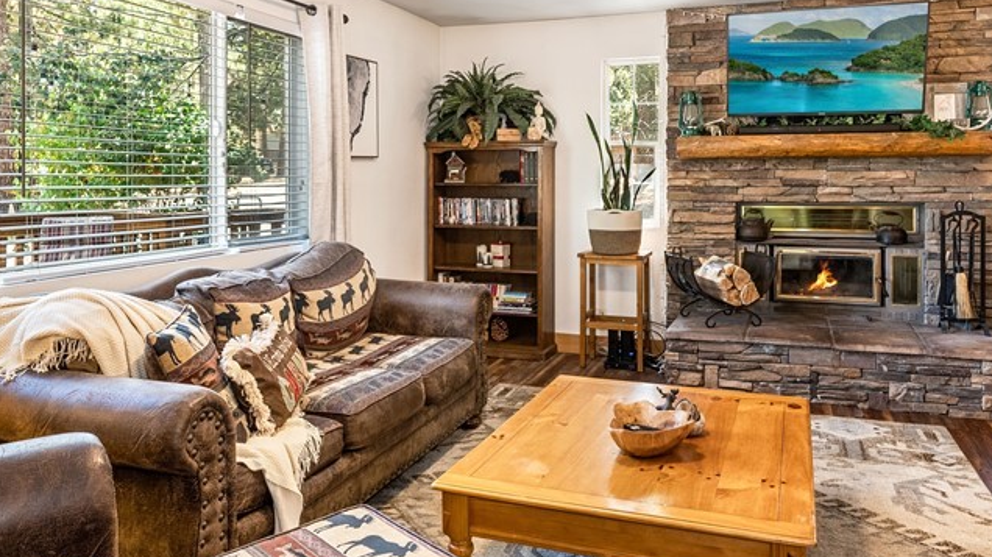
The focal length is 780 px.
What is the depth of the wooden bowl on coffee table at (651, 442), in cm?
227.7
